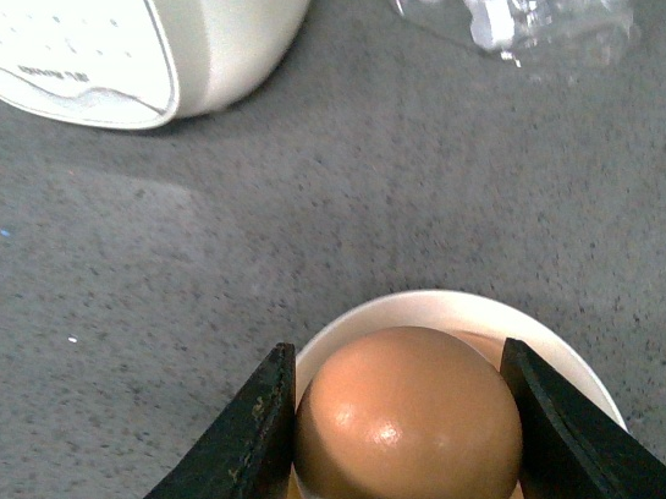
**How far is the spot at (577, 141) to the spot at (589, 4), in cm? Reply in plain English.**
10 centimeters

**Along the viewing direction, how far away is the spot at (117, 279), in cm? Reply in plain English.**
Approximately 26 centimeters.

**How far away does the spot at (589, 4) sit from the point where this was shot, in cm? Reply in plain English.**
Somewhere near 31 centimeters.

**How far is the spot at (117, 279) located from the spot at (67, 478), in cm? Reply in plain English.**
Somewhere around 10 centimeters.

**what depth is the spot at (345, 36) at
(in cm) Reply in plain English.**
It's roughly 36 centimeters from the lens.

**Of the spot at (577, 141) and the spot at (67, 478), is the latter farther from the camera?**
no

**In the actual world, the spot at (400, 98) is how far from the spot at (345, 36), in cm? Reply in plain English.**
approx 8 centimeters

